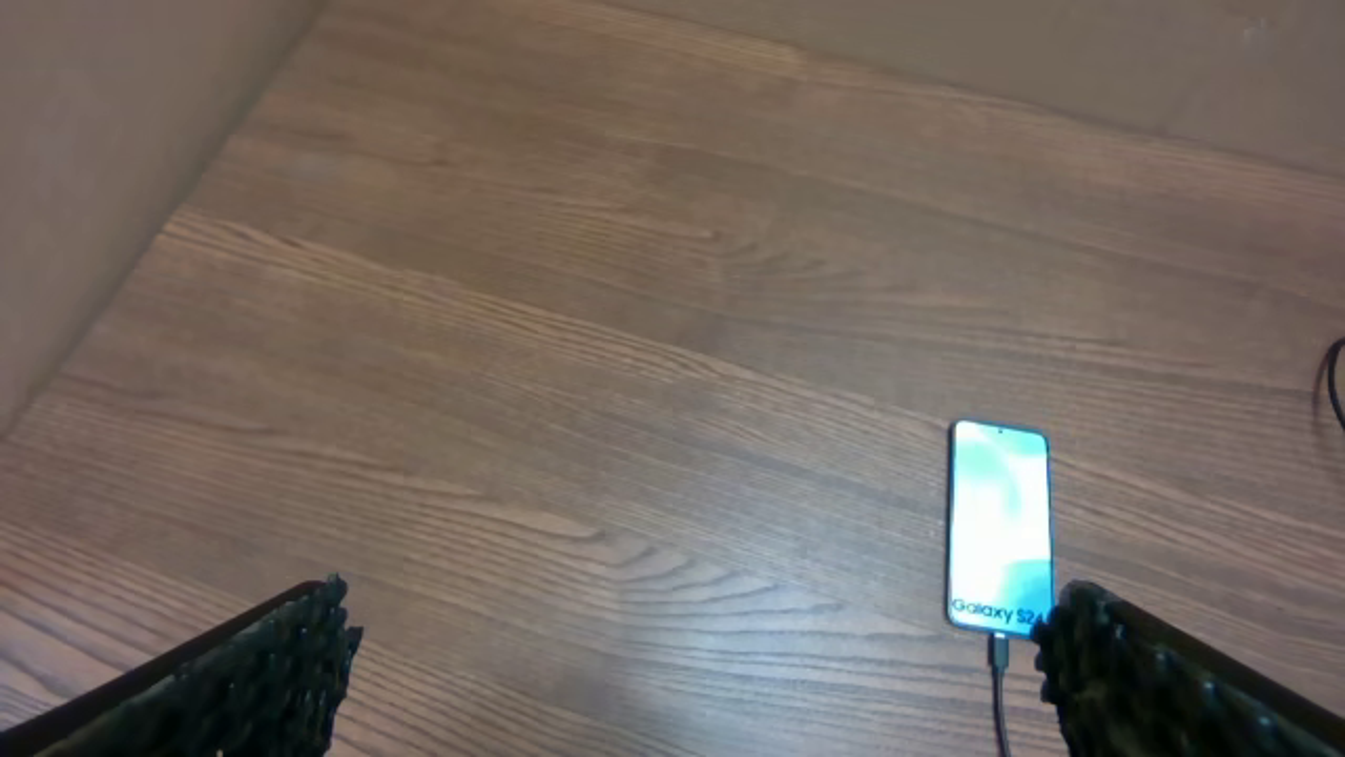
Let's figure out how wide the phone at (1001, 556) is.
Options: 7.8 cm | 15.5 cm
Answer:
7.8 cm
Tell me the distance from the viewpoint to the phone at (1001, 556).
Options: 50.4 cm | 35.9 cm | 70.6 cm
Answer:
50.4 cm
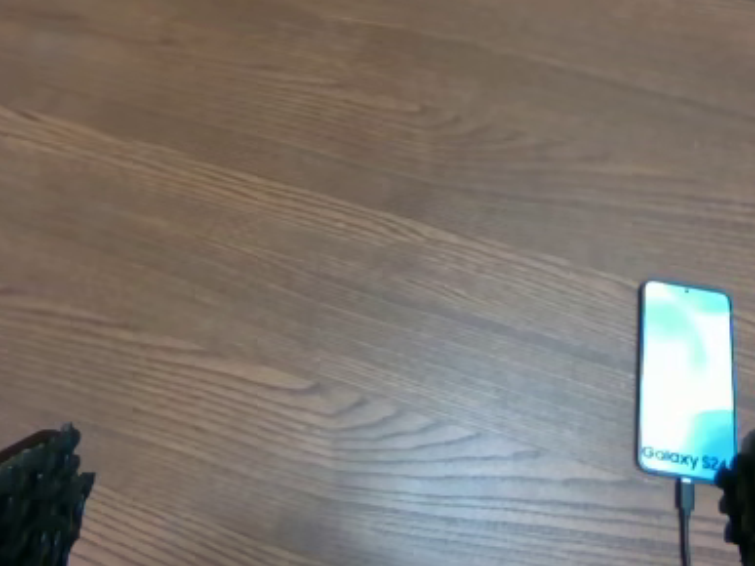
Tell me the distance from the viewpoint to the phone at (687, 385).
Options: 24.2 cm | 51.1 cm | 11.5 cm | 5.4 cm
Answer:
51.1 cm
